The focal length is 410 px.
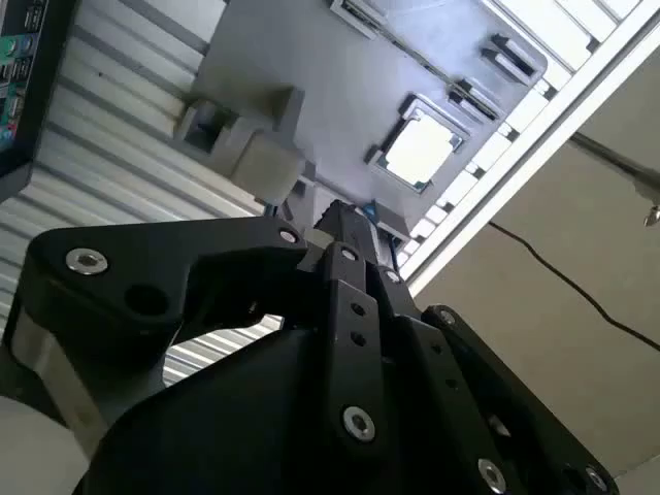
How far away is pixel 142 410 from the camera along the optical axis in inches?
2.34

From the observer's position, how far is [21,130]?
322 mm

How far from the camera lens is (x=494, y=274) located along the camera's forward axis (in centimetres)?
149.9

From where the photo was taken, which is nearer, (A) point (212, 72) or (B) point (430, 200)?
(A) point (212, 72)

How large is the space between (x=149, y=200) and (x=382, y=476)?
361 mm

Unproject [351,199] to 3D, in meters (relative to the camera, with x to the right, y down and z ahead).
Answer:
(0.020, -0.041, 0.362)

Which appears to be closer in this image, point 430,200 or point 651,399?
point 430,200

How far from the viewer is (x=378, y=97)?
31.4cm

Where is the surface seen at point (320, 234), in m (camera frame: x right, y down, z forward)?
(-0.003, -0.004, 0.138)

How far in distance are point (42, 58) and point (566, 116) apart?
0.409m

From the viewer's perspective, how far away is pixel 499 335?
168.7cm

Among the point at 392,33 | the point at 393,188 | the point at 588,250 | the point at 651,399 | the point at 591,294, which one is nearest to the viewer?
the point at 392,33

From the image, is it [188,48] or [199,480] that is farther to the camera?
[188,48]

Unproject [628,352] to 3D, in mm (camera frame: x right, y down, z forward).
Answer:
(1319, 467, 1773)

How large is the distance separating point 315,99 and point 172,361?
13.74 inches

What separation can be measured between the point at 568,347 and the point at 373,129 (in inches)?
71.24

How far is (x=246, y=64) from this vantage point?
0.304 meters

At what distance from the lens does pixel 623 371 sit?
6.050 ft

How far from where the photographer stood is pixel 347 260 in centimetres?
11.9

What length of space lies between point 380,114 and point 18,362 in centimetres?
29.3

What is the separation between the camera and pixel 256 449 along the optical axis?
6.2 centimetres

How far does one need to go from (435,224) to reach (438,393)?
0.320 meters

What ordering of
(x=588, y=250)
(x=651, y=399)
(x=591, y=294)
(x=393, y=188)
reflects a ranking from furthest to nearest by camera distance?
(x=651, y=399) → (x=591, y=294) → (x=588, y=250) → (x=393, y=188)
